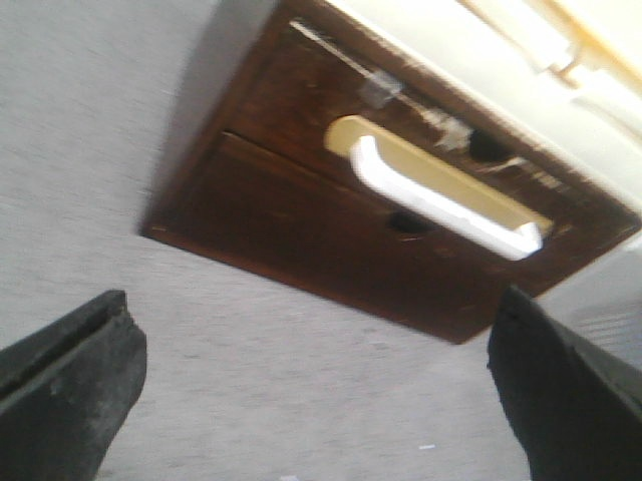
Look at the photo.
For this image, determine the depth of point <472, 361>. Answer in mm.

Around 503 millimeters

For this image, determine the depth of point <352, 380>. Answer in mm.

Around 394 millimeters

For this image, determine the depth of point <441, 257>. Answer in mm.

Around 403 millimeters

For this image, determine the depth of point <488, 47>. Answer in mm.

Around 282 millimeters

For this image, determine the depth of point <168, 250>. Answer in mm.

Around 369 millimeters

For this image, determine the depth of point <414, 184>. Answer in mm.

Around 308 millimeters

